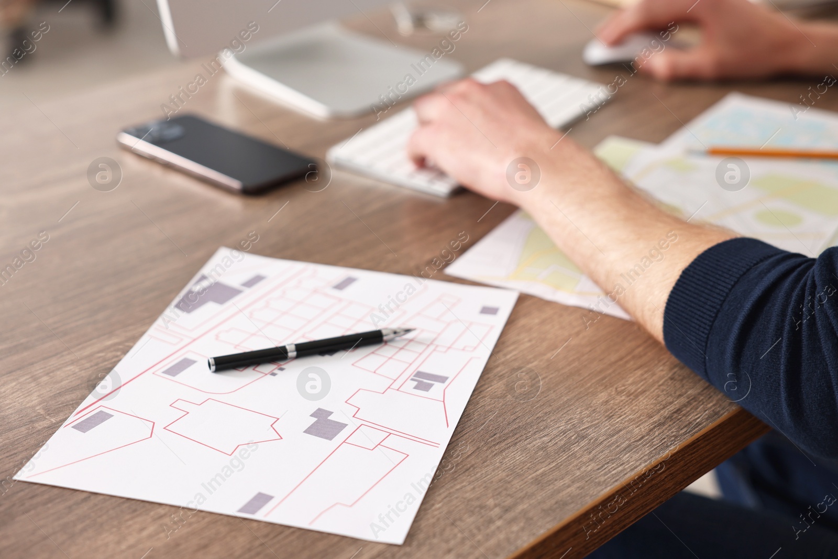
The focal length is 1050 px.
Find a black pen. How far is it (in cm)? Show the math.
Position in the image: (304, 348)
Edge pixels: (209, 364), (413, 329)
Size in the image = √((413 - 209)² + (364 - 329)²) = 207 px
Physical size ≈ 12.1 cm
Depth = focal length · physical size / size in the image = 1050 · 12.1 / 207 = 61.4 cm
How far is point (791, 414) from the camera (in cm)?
59.1
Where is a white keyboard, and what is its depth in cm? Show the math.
Position in the image: (399, 128)
Edge pixels: (339, 166), (603, 85)
Size in the image = √((603 - 339)² + (166 - 85)²) = 276 px
Physical size ≈ 22.6 cm
Depth = focal length · physical size / size in the image = 1050 · 22.6 / 276 = 86.0 cm
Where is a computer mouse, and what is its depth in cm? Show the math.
Position in the image: (619, 50)
Edge pixels: (582, 58), (660, 39)
Size in the image = √((660 - 582)² + (58 - 39)²) = 80 px
Physical size ≈ 7.7 cm
Depth = focal length · physical size / size in the image = 1050 · 7.7 / 80 = 101.1 cm
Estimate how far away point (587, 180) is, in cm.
71.1
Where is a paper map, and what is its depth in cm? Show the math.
Position in the image: (283, 409)
Edge pixels: (15, 476), (488, 355)
Size in the image = √((488 - 15)² + (476 - 355)²) = 488 px
Physical size ≈ 27.3 cm
Depth = focal length · physical size / size in the image = 1050 · 27.3 / 488 = 58.7 cm
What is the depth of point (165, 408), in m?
0.587
